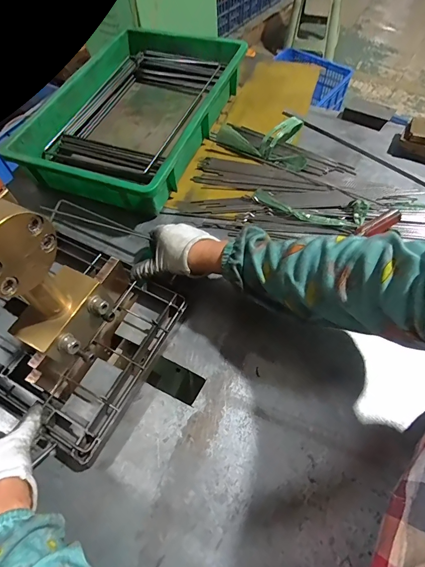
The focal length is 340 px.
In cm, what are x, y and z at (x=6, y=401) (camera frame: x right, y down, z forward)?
(-25.2, 14.4, 41.7)

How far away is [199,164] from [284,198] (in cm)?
16.8

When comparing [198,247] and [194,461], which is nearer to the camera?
[194,461]

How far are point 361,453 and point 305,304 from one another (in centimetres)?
18.0

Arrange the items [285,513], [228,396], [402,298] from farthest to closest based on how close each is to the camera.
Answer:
[228,396] > [285,513] > [402,298]

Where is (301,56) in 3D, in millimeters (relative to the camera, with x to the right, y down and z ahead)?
(451, -1145, 1729)

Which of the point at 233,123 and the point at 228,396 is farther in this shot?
the point at 233,123

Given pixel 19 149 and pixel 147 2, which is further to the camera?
pixel 147 2

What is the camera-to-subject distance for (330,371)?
16.79 inches

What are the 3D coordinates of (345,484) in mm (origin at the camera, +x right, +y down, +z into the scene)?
(143, 216, 365)

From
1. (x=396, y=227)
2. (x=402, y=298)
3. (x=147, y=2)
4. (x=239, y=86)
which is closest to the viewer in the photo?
(x=402, y=298)

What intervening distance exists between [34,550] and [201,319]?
29.3 centimetres

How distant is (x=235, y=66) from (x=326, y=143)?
0.218 metres

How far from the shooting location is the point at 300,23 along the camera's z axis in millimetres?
2201

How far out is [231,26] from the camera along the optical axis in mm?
2239

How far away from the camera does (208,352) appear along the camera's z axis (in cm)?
44.7

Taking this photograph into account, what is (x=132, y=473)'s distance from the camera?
1.252ft

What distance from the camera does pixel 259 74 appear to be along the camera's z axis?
75.1 centimetres

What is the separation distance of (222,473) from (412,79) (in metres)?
2.551

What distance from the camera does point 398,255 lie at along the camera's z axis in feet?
0.987

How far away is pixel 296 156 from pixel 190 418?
18.00 inches

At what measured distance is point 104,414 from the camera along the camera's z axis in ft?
1.360

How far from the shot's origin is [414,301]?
0.913 feet
